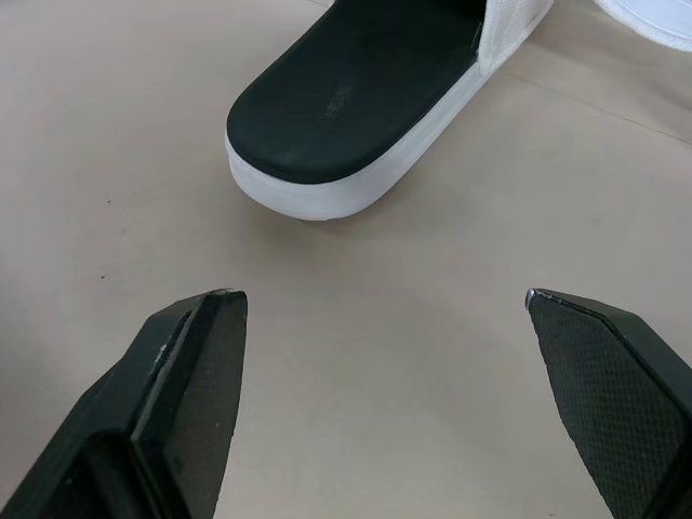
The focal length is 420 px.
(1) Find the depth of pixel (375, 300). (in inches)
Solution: 5.9 in
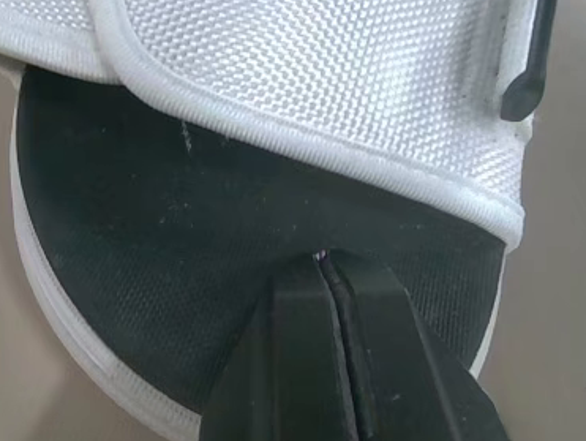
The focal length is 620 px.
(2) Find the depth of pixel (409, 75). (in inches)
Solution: 4.6 in
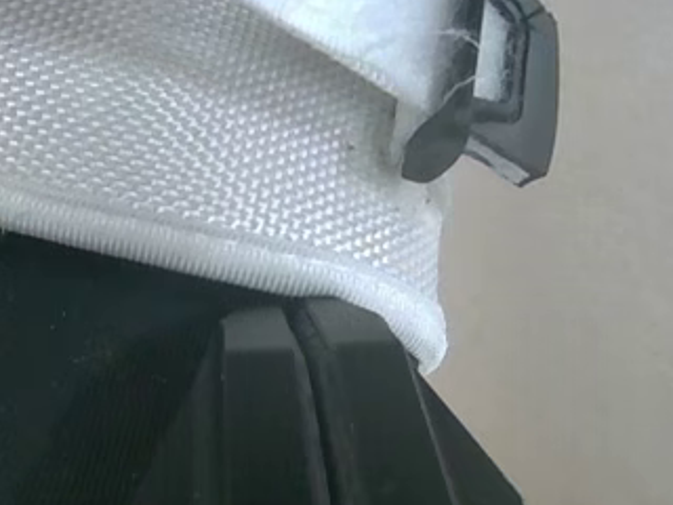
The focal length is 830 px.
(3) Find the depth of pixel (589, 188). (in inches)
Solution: 6.9 in
